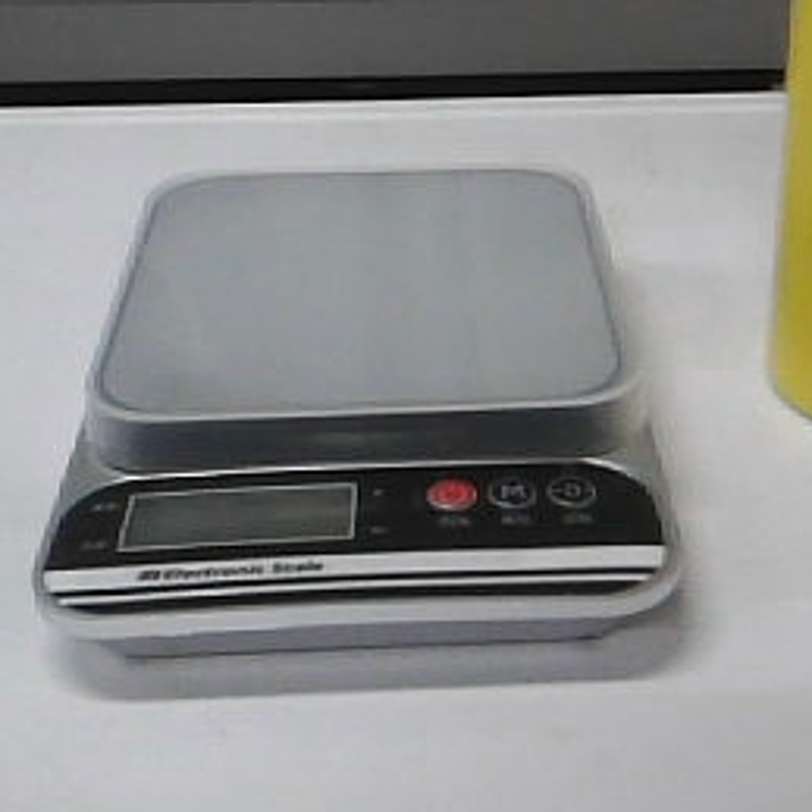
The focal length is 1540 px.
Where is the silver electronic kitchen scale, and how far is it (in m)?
(365, 456), 0.378 m
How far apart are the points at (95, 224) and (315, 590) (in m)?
0.253
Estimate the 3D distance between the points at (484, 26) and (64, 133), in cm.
18.3
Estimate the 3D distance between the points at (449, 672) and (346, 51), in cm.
37.8
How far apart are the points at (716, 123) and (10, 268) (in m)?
0.284
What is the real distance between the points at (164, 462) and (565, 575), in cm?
10.3
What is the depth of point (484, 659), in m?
0.346
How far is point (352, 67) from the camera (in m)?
0.677
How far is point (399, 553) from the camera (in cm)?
34.6
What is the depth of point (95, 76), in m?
0.672
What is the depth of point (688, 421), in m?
0.433
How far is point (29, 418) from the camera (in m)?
0.439
